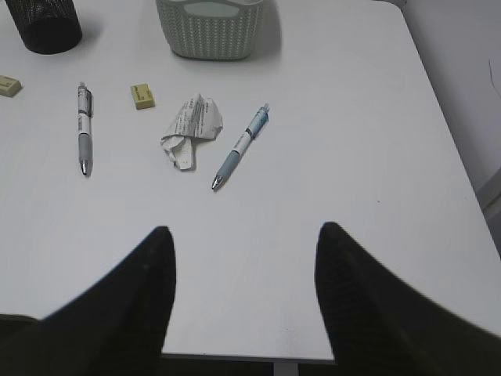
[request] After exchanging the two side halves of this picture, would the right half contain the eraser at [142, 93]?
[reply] Yes
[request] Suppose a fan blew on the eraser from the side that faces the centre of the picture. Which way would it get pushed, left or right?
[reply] Left
